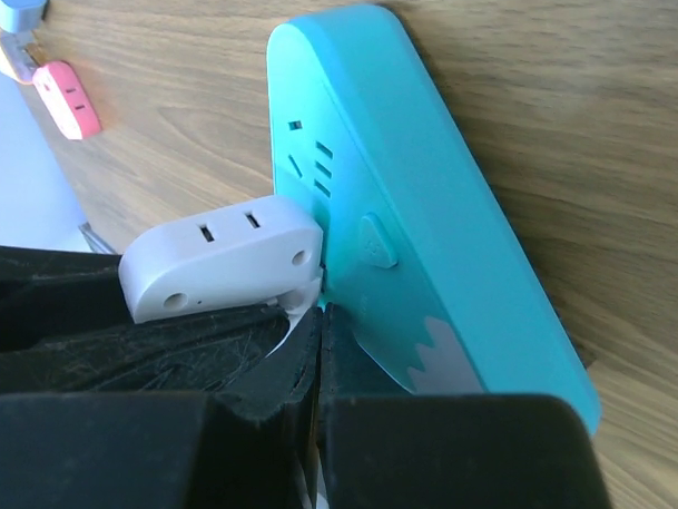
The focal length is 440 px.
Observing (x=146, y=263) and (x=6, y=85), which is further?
(x=6, y=85)

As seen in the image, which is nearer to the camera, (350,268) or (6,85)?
(350,268)

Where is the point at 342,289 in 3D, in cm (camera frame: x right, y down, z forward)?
(0.1, 1.1, 13.7)

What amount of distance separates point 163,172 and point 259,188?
0.111m

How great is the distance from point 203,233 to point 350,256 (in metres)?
0.041

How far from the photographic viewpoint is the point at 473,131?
13.0 centimetres

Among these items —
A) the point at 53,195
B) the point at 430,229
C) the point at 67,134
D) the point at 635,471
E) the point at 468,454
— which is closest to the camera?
the point at 468,454

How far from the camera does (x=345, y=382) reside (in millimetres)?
83

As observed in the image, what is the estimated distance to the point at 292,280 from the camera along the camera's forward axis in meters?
0.133

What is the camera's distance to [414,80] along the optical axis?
0.115 meters

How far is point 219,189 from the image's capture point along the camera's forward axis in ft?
0.850

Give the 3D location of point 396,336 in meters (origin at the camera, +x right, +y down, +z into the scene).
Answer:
(0.016, 0.023, 0.124)

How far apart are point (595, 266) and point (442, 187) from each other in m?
0.055

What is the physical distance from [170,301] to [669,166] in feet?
0.408

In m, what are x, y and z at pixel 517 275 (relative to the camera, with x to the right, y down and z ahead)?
(0.046, 0.005, 0.113)

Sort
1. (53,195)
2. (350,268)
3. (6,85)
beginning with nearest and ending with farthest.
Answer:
(350,268)
(6,85)
(53,195)

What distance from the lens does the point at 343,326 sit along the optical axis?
0.121m

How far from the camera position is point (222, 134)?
0.738 ft

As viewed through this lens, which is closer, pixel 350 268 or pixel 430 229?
pixel 430 229

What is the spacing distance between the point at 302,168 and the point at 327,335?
1.97 inches

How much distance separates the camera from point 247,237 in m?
0.114

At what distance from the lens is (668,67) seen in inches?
3.62

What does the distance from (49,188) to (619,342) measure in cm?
69.9
